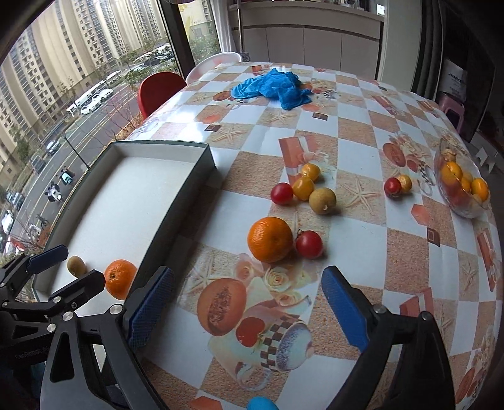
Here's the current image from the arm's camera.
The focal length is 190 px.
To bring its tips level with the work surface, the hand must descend 4 cm.
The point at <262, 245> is 3 cm above the work surface.
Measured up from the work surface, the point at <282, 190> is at 2 cm.
